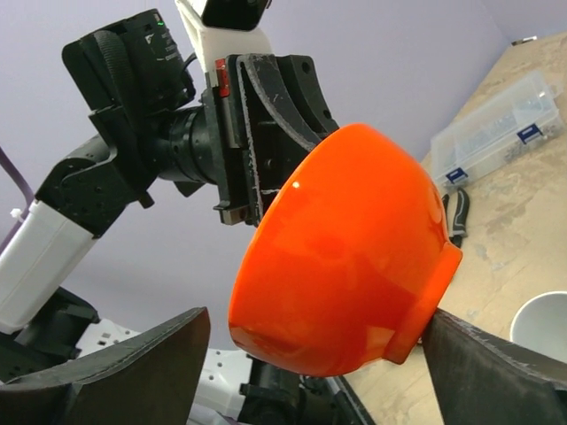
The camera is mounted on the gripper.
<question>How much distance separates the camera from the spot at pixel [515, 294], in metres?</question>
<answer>Roughly 0.412 metres.</answer>
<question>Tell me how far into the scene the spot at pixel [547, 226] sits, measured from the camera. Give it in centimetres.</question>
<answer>Roughly 43.0 centimetres.</answer>
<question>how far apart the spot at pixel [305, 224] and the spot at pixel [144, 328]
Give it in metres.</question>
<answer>Roughly 0.697 metres.</answer>
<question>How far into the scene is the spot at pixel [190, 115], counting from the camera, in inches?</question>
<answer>Roughly 10.5 inches.</answer>
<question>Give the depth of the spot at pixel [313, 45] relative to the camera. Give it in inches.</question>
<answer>Roughly 27.7 inches.</answer>
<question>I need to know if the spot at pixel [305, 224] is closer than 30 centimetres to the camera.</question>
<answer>Yes.</answer>
